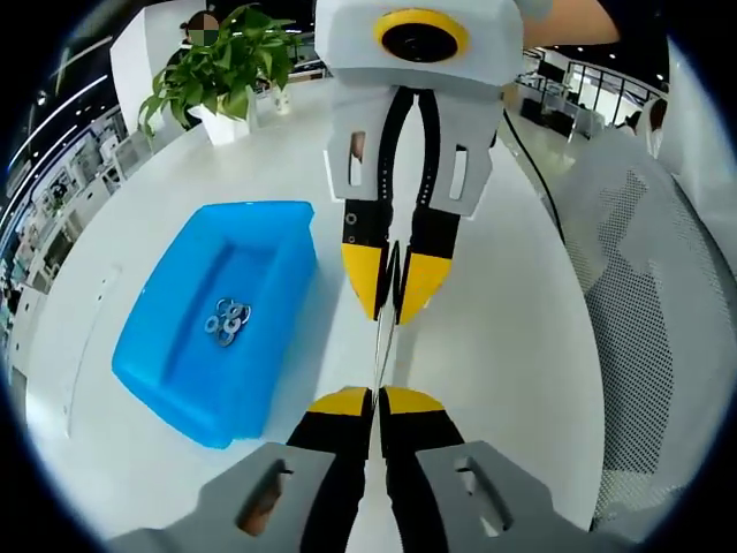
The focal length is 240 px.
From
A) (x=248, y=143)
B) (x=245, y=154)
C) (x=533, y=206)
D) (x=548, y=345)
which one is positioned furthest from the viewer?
(x=248, y=143)

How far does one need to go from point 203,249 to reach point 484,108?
9.30 inches

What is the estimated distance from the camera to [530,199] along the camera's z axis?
0.262m

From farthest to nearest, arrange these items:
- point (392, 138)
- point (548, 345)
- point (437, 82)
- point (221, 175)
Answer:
point (221, 175) → point (548, 345) → point (392, 138) → point (437, 82)

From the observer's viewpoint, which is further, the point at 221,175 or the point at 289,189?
the point at 221,175

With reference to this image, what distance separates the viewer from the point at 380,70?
0.236ft

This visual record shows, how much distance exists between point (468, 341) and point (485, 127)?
13.2 centimetres

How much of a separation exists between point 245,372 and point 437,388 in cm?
11.1

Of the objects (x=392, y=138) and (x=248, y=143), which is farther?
(x=248, y=143)

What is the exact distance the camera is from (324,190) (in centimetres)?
26.8

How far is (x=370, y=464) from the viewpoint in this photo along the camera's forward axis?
0.358ft

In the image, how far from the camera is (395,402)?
0.284 feet

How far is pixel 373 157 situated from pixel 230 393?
128mm

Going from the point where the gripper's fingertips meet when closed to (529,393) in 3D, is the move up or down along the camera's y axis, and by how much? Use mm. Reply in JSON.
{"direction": "down", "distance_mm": 20}

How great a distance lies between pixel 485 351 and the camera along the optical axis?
149 millimetres

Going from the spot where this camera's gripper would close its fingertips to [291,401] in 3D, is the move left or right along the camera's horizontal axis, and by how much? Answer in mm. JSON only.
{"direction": "left", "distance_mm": 55}

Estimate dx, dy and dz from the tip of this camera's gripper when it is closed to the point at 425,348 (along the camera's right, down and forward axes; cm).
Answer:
(3.1, -1.2, 3.8)

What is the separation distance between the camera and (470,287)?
18.3 centimetres

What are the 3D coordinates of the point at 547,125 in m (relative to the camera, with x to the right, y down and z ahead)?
(3.490, -3.063, 3.212)

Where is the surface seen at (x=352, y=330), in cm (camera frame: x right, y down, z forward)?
(-1.4, 3.6, 16.3)

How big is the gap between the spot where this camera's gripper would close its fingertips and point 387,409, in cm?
3.3

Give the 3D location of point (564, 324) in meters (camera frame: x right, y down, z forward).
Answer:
(0.161, 0.039, 0.156)

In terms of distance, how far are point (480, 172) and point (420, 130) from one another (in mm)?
383

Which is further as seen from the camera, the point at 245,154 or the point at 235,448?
the point at 245,154

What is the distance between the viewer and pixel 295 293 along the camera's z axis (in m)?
0.164

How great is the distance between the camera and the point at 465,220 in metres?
0.231

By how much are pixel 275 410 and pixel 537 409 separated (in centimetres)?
17.3
